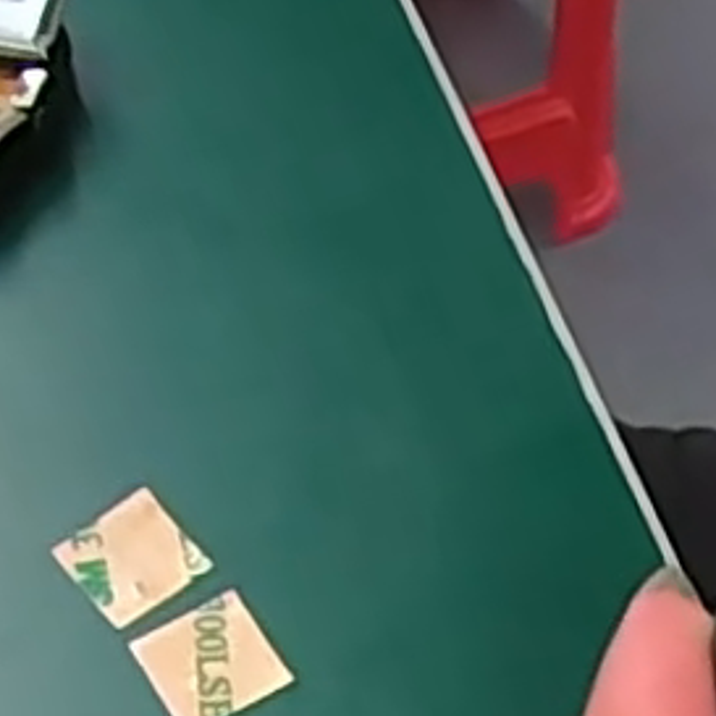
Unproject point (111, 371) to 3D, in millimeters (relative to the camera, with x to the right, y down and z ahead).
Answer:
(-35, 2, 226)

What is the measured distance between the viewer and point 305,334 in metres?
0.234

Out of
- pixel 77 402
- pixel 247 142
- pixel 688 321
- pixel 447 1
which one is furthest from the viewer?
pixel 447 1

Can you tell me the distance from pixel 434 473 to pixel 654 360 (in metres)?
1.022

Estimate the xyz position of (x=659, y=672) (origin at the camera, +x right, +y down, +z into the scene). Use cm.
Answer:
(2.6, 2.7, 13.9)

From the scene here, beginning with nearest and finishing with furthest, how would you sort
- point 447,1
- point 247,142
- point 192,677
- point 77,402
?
point 192,677
point 77,402
point 247,142
point 447,1

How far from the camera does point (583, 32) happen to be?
113.0 cm

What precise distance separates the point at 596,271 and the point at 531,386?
0.996m

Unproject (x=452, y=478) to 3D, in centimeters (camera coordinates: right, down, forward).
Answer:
(1.3, 1.7, 21.9)

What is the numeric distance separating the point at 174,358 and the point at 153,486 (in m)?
0.024

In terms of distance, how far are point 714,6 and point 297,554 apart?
50.73 inches

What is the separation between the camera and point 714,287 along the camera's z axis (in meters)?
1.226

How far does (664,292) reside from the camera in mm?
1216

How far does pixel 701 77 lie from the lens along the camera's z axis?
135.1 cm

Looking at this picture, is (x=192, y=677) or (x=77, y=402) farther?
(x=77, y=402)

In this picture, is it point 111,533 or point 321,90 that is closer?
point 111,533

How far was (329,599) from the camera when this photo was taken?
0.672ft

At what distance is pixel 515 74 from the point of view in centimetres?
143.7

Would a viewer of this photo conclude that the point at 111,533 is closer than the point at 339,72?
Yes

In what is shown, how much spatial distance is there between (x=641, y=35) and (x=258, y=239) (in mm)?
1180

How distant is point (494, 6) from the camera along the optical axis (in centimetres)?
137.7

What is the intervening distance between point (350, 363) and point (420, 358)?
0.010 meters

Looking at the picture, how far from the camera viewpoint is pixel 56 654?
0.648ft
